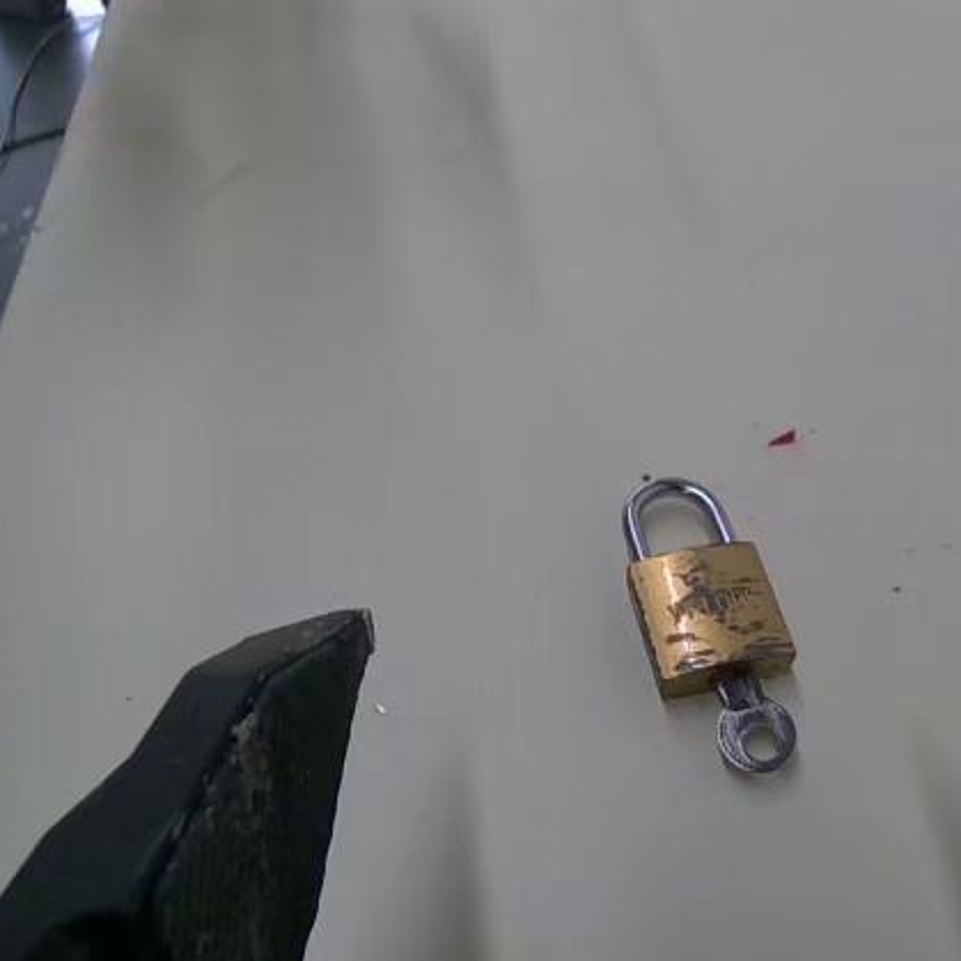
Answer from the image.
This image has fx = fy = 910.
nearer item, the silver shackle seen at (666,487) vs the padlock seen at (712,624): padlock
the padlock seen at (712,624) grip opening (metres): 0.024
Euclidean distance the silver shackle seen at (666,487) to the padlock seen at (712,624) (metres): 0.036
